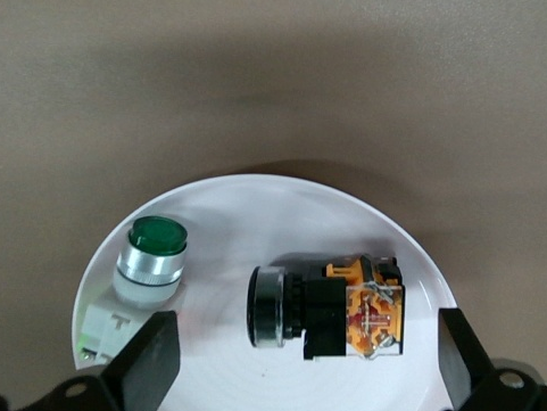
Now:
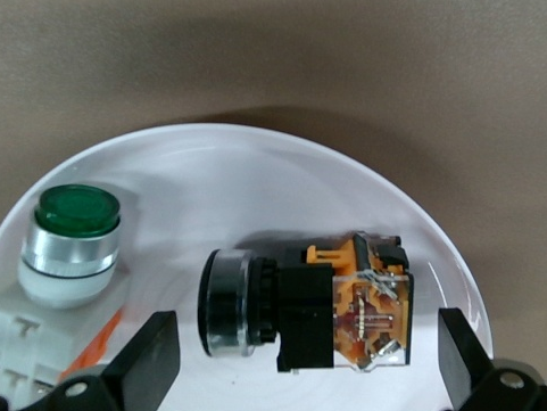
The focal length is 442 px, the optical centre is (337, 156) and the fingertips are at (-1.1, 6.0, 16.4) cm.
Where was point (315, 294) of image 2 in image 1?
[333, 300]
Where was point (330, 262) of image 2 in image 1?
[343, 276]
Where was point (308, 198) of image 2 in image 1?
[326, 228]
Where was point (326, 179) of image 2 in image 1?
[340, 214]
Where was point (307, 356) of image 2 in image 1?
[326, 347]
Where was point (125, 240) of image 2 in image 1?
[189, 259]
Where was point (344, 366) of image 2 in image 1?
[353, 354]
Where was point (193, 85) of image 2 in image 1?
[240, 144]
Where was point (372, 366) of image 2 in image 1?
[374, 355]
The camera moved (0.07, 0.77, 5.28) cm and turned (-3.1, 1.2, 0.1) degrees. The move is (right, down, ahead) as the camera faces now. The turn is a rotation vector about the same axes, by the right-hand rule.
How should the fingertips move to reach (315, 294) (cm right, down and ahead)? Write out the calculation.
In image 1: (333, 300)
Lens distortion: small
With the camera's turn undone = (333, 300) rotated by (3.1, -1.2, -0.1) degrees = (324, 274)
Disparity in y = 274 - 294 = -20 px
Pixels from centre = 274 - 156 = 118 px
Depth = (focal length × move down - pixels from centre × move ahead) / disparity = (442 × 0.77 - 118 × 5.28) / (-20) = (340.34 - 623.04) / (-20) = -282.7 / (-20) = 14.1 cm
Right of the camera = (x - centre x) × depth / focal length = (315 - 337) × 14.1 / 442 = -0.7 cm
Down from the camera = (y - centre y) × depth / focal length = (294 - 156) × 14.1 / 442 = 4.4 cm
From the fingertips = (right, down, depth) - fingertips = (-0.7, 4.4, 14.1) - (-1.1, 6.0, 16.4) = (0.4, -1.6, -2.3) cm
Between the fingers? maybe
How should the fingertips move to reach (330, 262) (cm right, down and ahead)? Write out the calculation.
In image 1: (343, 276)
Lens distortion: small
With the camera's turn undone = (343, 276) rotated by (3.1, -1.2, -0.1) degrees = (334, 251)
Disparity in y = 251 - 262 = -11 px
Pixels from centre = 251 - 156 = 95 px
Depth = (focal length × move down - pixels from centre × move ahead) / disparity = (442 × 0.77 - 95 × 5.28) / (-11) = (340.34 - 501.6) / (-11) = -161.26 / (-11) = 14.7 cm
Right of the camera = (x - centre x) × depth / focal length = (330 - 337) × 14.7 / 442 = -0.2 cm
Down from the camera = (y - centre y) × depth / focal length = (262 - 156) × 14.7 / 442 = 3.5 cm
From the fingertips = (right, down, depth) - fingertips = (-0.2, 3.5, 14.7) - (-1.1, 6.0, 16.4) = (0.9, -2.5, -1.7) cm
Between the fingers? no
